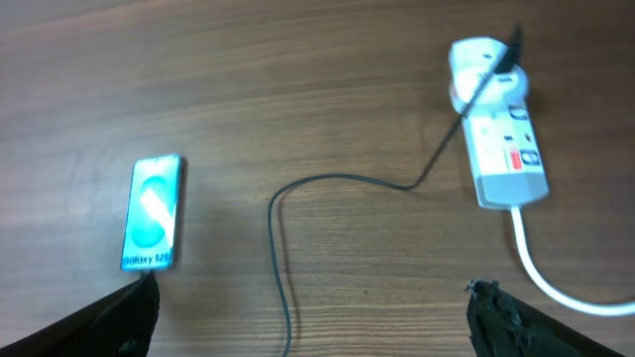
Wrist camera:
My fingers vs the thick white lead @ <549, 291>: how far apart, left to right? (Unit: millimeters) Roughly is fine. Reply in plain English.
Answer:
The sideways correction needed to align the end effector with the thick white lead @ <549, 291> is 224 millimeters to the right.
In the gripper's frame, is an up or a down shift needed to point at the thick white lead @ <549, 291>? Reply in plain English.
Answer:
For pointing at the thick white lead @ <549, 291>, the required vertical shift in the gripper's own frame is down.
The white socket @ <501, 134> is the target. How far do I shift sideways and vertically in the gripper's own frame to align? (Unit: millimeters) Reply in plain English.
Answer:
To center the white socket @ <501, 134> on the tool axis, the gripper moves 201 millimeters to the right and 30 millimeters down.
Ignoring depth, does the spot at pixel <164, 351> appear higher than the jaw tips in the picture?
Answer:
No.
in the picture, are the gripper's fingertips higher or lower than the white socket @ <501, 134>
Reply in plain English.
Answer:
The gripper's fingertips are lower in the picture.
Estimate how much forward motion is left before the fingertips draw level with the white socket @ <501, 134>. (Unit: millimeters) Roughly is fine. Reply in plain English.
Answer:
In the gripper's forward direction, the gap from the tips to the white socket @ <501, 134> measures 265 millimeters.
